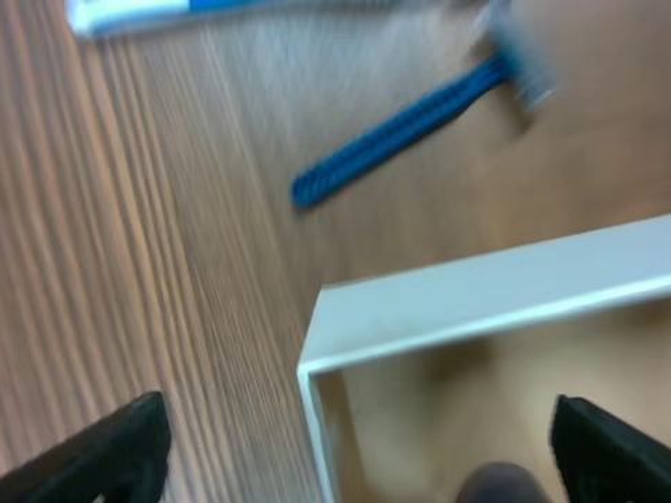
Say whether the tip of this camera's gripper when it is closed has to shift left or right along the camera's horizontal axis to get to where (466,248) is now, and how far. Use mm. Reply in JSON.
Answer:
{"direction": "right", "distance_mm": 51}

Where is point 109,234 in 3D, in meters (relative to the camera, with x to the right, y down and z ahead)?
(-0.096, -0.008, 0.202)

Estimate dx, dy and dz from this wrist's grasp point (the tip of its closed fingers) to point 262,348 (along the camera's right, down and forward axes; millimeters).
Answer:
(-40, 8, 110)

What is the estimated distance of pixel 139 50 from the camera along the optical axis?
0.642 feet

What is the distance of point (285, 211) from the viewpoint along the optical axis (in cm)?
20.0

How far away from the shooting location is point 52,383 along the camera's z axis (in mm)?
207

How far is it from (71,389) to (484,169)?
0.20 meters

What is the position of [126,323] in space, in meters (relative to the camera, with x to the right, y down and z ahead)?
(-0.090, 0.031, 0.204)

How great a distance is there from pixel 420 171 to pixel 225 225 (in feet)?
0.29

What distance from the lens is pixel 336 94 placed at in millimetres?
195

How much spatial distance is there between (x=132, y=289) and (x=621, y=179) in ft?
0.73

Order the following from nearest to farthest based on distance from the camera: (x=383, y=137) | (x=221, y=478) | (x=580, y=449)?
(x=580, y=449), (x=383, y=137), (x=221, y=478)

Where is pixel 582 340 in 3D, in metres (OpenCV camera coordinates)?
(0.114, 0.041, 0.201)

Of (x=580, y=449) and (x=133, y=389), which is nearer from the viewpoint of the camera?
(x=580, y=449)

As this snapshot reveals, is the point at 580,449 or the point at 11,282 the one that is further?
the point at 11,282

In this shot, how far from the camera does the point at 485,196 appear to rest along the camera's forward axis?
198 millimetres

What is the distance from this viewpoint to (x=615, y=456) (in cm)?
6.9

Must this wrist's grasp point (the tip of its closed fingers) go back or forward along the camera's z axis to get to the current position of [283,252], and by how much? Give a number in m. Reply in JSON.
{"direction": "forward", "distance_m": 0.106}

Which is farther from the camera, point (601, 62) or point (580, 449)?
point (601, 62)

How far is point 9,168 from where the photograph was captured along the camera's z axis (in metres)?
0.20

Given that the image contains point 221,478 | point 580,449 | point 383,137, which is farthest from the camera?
point 221,478

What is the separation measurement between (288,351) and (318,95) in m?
0.11

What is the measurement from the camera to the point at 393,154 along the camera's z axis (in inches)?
7.74

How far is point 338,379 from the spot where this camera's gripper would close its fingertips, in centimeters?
11.2

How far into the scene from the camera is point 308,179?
0.626 ft

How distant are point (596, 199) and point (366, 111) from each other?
0.365 ft

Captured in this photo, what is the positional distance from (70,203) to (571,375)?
23.5cm
